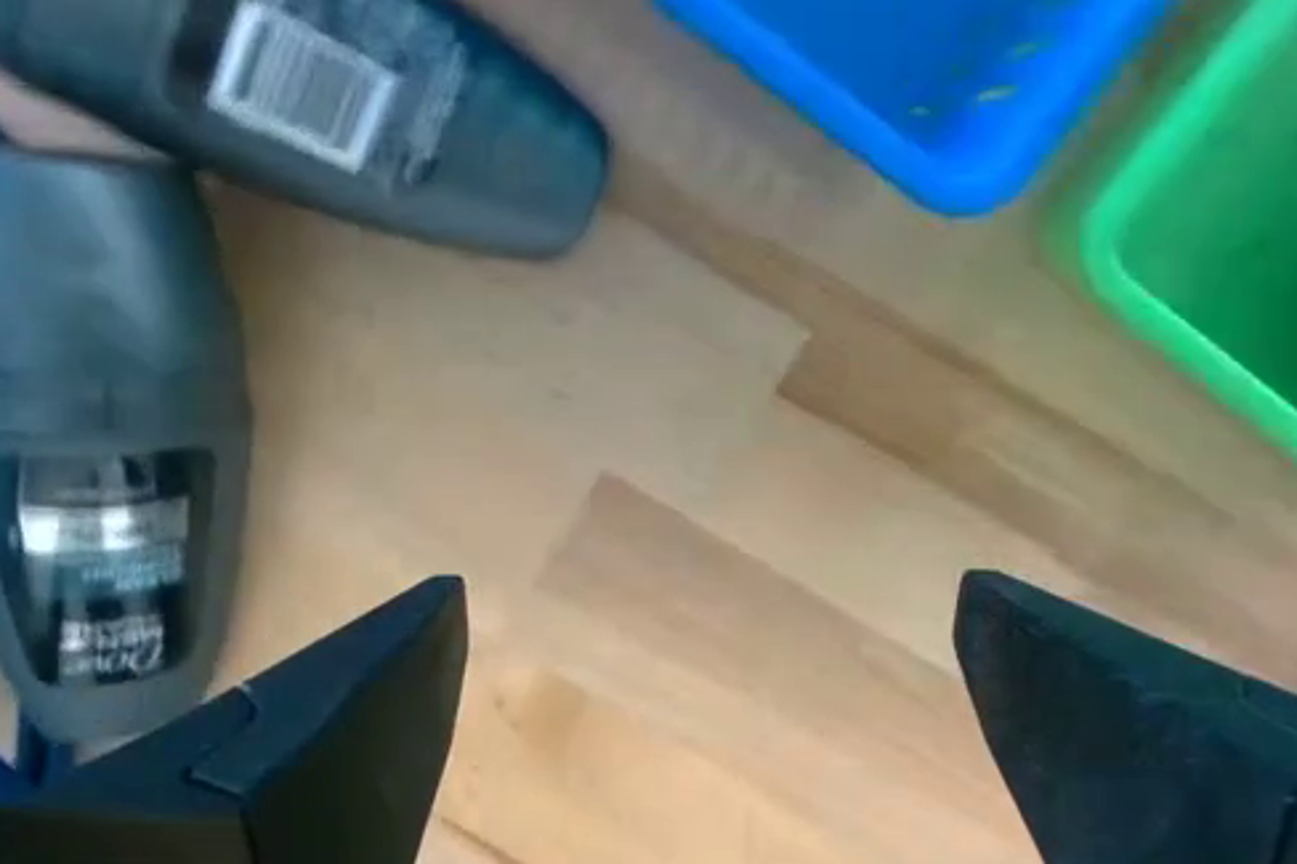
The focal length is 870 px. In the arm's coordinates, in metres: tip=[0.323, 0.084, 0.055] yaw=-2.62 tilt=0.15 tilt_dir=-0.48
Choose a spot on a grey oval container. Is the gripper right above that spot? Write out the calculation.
Grey oval container: pixel (83, 455)
Going straight down, the gripper lands at: (732, 495)
Offset right in the image ≈ -0.102 m
Offset up in the image ≈ 0.015 m
Image right, in the arm's axes = (cos(yaw), sin(yaw)) = (cos(-2.62), sin(-2.62)) = (-0.867, -0.498)
Image up, in the arm's axes = (-sin(yaw), cos(yaw)) = (0.498, -0.867)
Move = offset right * image right + offset up * image up = -0.102 * (-0.867, -0.498) + 0.015 * (0.498, -0.867) = (0.096, 0.038) m
Target = tip + move = (0.323, 0.084) + (0.096, 0.038) = (0.419, 0.122) m
Distance to move = sqrt(0.096^2 + 0.038^2) = 0.103 m
Lined up (within 0.02 m)? 0.103 >= 0.02, so no
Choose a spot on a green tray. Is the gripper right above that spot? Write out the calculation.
Green tray: pixel (1253, 253)
Going straight down, the gripper lands at: (732, 495)
Offset right in the image ≈ 0.093 m
Offset up in the image ≈ 0.048 m
Image right, in the arm's axes = (cos(yaw), sin(yaw)) = (cos(-2.62), sin(-2.62)) = (-0.867, -0.498)
Image up, in the arm's axes = (-sin(yaw), cos(yaw)) = (0.498, -0.867)
Move = offset right * image right + offset up * image up = 0.093 * (-0.867, -0.498) + 0.048 * (0.498, -0.867) = (-0.057, -0.088) m
Target = tip + move = (0.323, 0.084) + (-0.057, -0.088) = (0.266, -0.004) m
Distance to move = sqrt((-0.057)^2 + (-0.088)^2) = 0.105 m
Lined up (within 0.02 m)? 0.105 >= 0.02, so no
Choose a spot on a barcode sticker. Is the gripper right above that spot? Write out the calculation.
Barcode sticker: pixel (322, 107)
Going straight down, the gripper lands at: (732, 495)
Offset right in the image ≈ -0.064 m
Offset up in the image ≈ 0.067 m
Image right, in the arm's axes = (cos(yaw), sin(yaw)) = (cos(-2.62), sin(-2.62)) = (-0.867, -0.498)
Image up, in the arm's axes = (-sin(yaw), cos(yaw)) = (0.498, -0.867)
Move = offset right * image right + offset up * image up = -0.064 * (-0.867, -0.498) + 0.067 * (0.498, -0.867) = (0.089, -0.026) m
Target = tip + move = (0.323, 0.084) + (0.089, -0.026) = (0.412, 0.058) m
Distance to move = sqrt(0.089^2 + (-0.026)^2) = 0.093 m
Lined up (within 0.02 m)? 0.093 >= 0.02, so no
